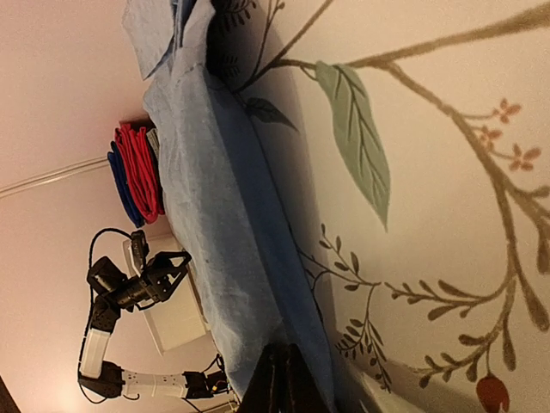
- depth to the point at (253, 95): 10.4 cm
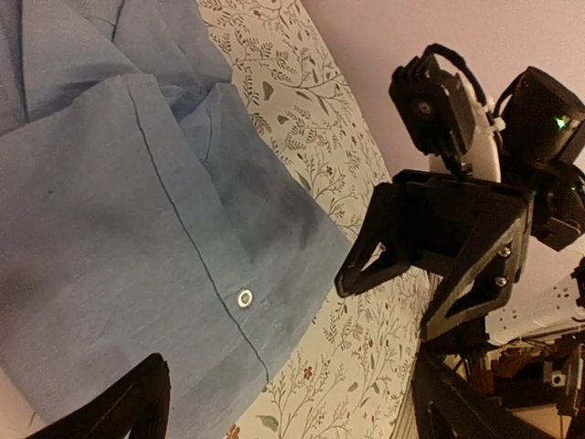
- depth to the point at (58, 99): 13.9 cm
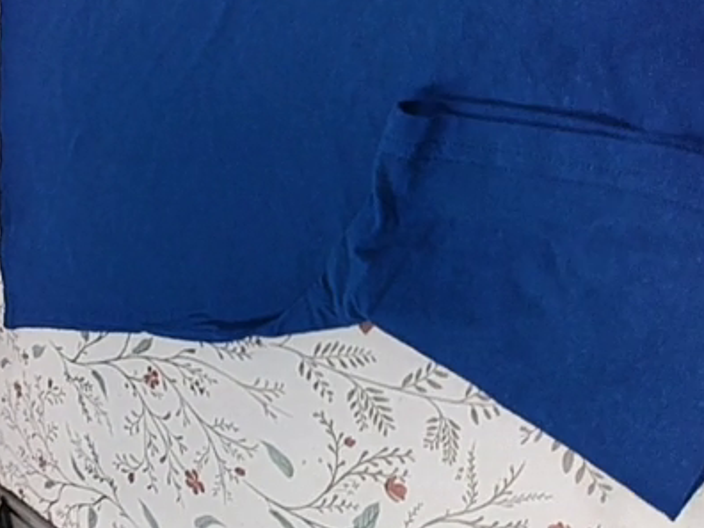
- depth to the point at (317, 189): 28.5 cm
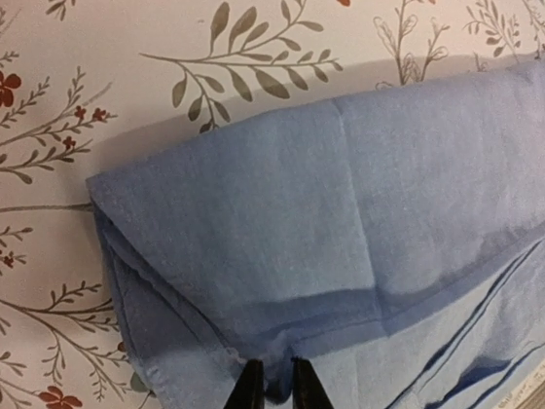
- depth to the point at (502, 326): 16.4 cm
